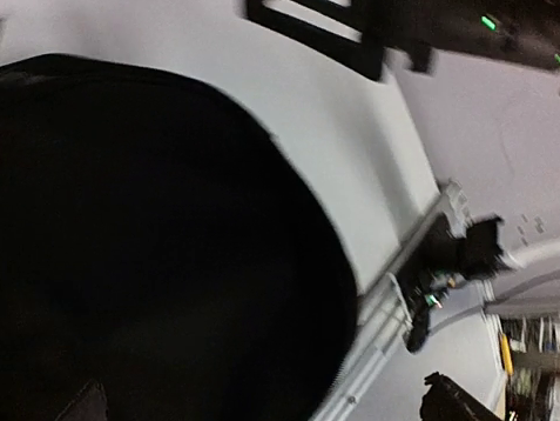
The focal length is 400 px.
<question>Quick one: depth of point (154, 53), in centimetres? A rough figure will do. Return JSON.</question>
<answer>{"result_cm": 35}</answer>
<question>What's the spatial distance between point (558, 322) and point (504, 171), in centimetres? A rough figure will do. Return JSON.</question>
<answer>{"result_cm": 337}</answer>
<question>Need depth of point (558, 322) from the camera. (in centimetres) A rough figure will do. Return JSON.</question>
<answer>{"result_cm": 299}</answer>
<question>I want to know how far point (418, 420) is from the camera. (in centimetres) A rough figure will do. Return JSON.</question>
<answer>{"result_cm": 57}</answer>
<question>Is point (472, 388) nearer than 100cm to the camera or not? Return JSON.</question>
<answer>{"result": true}</answer>
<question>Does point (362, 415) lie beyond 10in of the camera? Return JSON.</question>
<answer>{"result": true}</answer>
